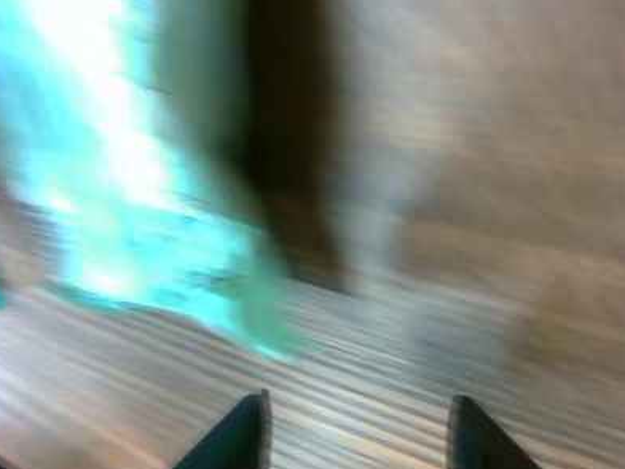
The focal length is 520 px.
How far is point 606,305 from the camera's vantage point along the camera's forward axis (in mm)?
83

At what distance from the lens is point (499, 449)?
69 mm

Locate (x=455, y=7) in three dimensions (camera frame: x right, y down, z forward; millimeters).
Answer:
(21, -34, 75)

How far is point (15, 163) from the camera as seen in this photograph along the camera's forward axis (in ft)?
0.551

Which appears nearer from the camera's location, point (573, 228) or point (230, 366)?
point (573, 228)

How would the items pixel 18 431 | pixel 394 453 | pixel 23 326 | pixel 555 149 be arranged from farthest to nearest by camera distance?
pixel 18 431 > pixel 23 326 > pixel 394 453 > pixel 555 149

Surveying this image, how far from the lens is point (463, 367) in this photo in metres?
0.108

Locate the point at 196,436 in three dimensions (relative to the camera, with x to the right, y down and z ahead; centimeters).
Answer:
(-4.2, 7.4, 19.5)

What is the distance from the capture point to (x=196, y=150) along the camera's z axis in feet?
0.330

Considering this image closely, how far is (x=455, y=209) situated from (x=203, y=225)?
50mm

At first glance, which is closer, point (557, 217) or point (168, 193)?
point (557, 217)

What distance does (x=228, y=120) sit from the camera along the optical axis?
0.338ft

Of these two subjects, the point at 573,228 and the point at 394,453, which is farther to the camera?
the point at 394,453

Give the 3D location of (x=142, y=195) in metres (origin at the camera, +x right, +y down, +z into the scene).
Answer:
(-0.036, -0.008, 0.114)

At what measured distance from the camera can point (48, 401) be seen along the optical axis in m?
0.268

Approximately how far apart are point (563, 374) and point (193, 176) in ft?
0.265

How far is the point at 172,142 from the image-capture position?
0.102 metres

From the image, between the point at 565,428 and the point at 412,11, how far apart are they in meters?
0.085

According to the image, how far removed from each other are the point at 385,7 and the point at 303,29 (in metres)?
0.016

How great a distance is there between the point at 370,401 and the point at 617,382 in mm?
59

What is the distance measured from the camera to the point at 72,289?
0.191m

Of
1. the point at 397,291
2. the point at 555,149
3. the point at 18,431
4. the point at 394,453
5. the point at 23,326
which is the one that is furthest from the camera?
the point at 18,431

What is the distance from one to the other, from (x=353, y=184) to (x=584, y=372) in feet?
0.184
